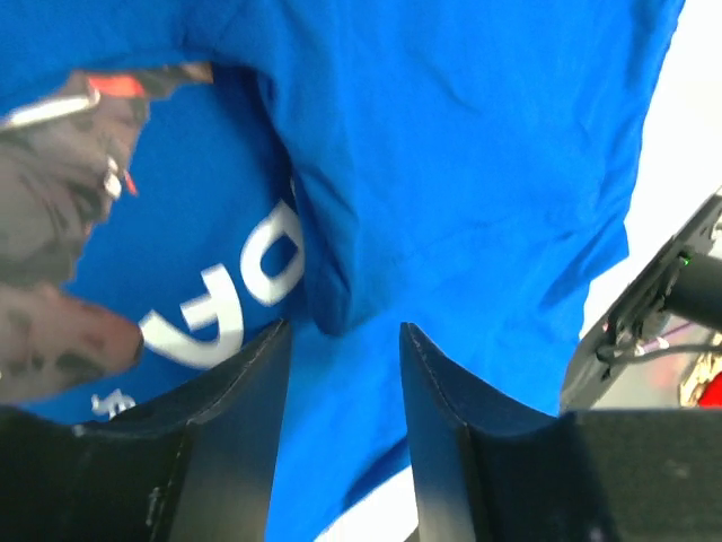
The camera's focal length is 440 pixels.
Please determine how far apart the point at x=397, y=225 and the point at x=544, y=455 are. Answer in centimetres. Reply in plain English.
The distance of the point at x=397, y=225 from the point at x=544, y=455 is about 12.1 centimeters.
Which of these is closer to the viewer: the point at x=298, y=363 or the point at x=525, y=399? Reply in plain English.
Comparing the point at x=298, y=363 and the point at x=525, y=399, the smaller distance from the camera belongs to the point at x=298, y=363.
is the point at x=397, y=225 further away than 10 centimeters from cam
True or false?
True
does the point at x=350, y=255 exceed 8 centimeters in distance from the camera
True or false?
True
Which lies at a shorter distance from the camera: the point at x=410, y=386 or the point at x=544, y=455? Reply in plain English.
Checking the point at x=410, y=386 against the point at x=544, y=455, the one with less depth is the point at x=544, y=455.
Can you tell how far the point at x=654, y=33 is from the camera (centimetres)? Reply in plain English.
Looking through the camera, the point at x=654, y=33 is about 21.7 centimeters away.
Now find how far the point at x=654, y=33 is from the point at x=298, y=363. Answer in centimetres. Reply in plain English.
Going straight from the point at x=298, y=363 to the point at x=654, y=33 covers 23.4 centimeters.
